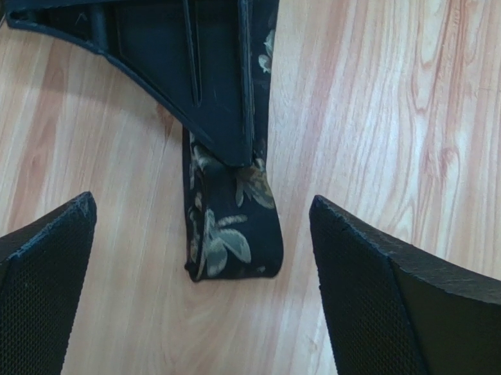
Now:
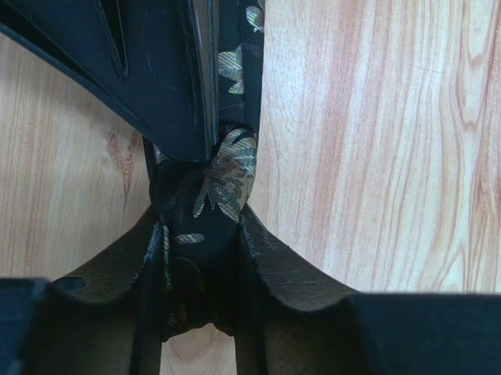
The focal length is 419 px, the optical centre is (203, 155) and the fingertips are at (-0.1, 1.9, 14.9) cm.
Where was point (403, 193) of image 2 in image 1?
[367, 156]
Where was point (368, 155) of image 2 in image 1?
[342, 126]
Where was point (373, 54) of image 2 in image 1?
[349, 55]
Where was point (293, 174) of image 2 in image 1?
[286, 135]
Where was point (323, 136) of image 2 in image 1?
[310, 110]
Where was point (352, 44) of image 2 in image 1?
[335, 48]
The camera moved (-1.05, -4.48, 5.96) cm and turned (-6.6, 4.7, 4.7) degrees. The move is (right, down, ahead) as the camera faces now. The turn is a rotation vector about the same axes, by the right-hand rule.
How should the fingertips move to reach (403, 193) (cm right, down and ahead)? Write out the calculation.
In image 1: (367, 156)
Lens distortion: small
Without the rotation = (367, 156) rotated by (6.6, -4.7, -4.7) degrees = (327, 96)
Disparity in y = 96 - 193 = -97 px
Pixels from centre = 96 - 155 = -59 px
Depth = (focal length * move down - pixels from centre * move ahead) / disparity = (419 * (-4.48) - (-59) * 5.96) / (-97) = (-1877.12 - (-351.64)) / (-97) = -1525.48 / (-97) = 15.7 cm
Right of the camera = (x - centre x) * depth / focal length = (403 - 203) * 15.7 / 419 = 7.5 cm
Down from the camera = (y - centre y) * depth / focal length = (193 - 155) * 15.7 / 419 = 1.4 cm
Offset = (right, down, depth) - fingertips = (7.5, 1.4, 15.7) - (-0.1, 1.9, 14.9) = (7.6, -0.5, 0.8) cm
Between the fingers? no
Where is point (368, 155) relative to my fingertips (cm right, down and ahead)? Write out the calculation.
In image 1: (342, 126)
Lens distortion: small
Without the rotation = (342, 126) rotated by (6.6, -4.7, -4.7) degrees = (302, 68)
Disparity in y = 68 - 155 = -87 px
Pixels from centre = 68 - 155 = -87 px
Depth = (focal length * move down - pixels from centre * move ahead) / disparity = (419 * (-4.48) - (-87) * 5.96) / (-87) = (-1877.12 - (-518.52)) / (-87) = -1358.6 / (-87) = 15.6 cm
Right of the camera = (x - centre x) * depth / focal length = (368 - 203) * 15.6 / 419 = 6.1 cm
Down from the camera = (y - centre y) * depth / focal length = (155 - 155) * 15.6 / 419 = 0.0 cm
Offset = (right, down, depth) - fingertips = (6.1, 0.0, 15.6) - (-0.1, 1.9, 14.9) = (6.2, -1.9, 0.7) cm
Between the fingers? no
